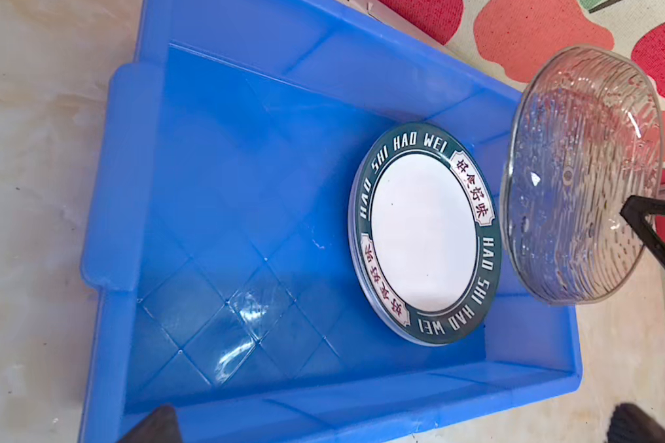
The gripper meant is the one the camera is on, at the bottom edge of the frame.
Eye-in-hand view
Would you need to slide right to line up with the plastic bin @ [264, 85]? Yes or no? no
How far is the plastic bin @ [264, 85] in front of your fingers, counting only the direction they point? 27.0 cm or so.
